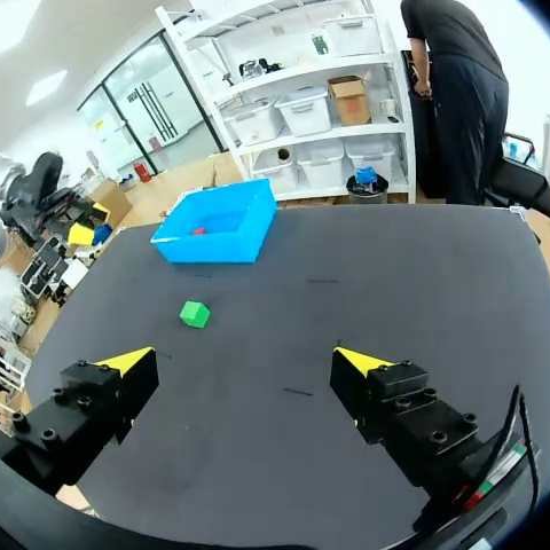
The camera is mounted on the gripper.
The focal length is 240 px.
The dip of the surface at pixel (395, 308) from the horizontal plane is 0 deg.
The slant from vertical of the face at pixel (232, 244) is 2 deg.
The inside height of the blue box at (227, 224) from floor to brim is 7.1 centimeters.
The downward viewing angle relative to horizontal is 46 deg.
